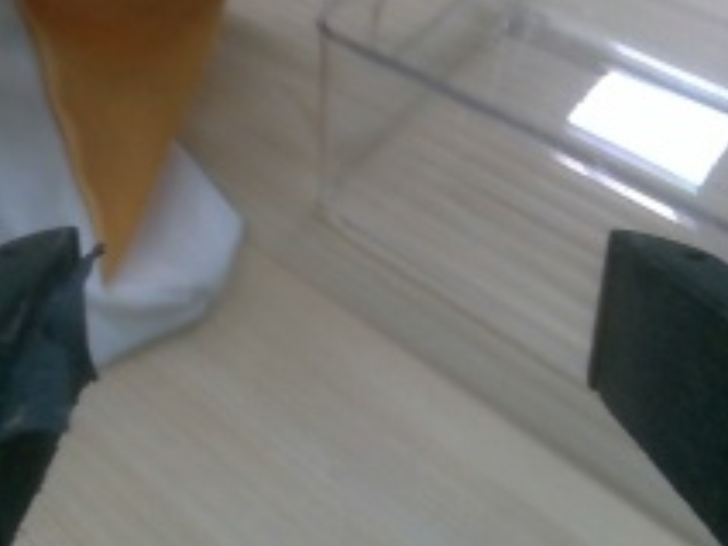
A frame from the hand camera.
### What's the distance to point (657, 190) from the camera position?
282 mm.

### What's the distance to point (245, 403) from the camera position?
220 mm.

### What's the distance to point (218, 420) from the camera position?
216 mm.

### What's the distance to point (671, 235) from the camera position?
271 mm.

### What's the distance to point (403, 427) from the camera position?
220 mm.

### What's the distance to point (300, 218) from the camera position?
262 mm.

